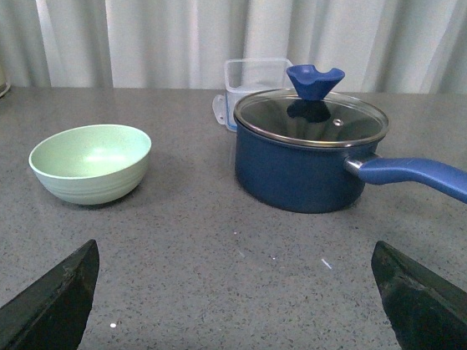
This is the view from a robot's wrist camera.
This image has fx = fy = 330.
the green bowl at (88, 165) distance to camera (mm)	422
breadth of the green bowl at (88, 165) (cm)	12.3
